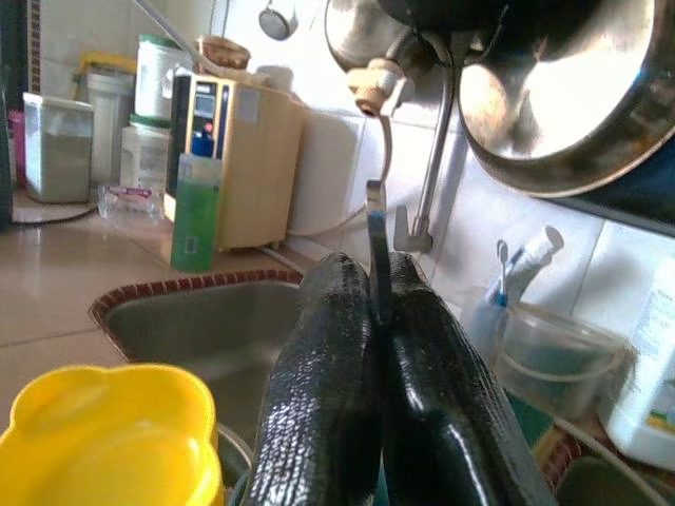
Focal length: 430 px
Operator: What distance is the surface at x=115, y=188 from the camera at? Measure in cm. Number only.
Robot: 82.3
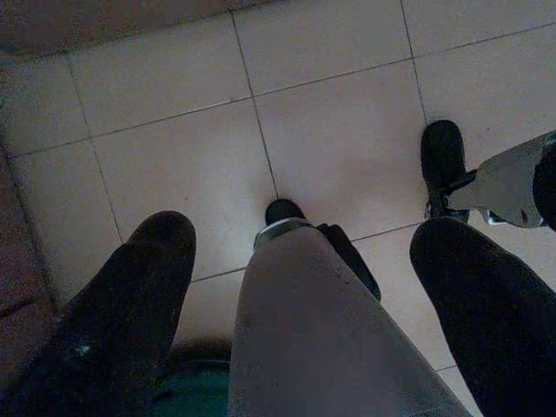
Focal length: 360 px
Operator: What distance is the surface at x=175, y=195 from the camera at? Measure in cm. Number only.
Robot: 61.8
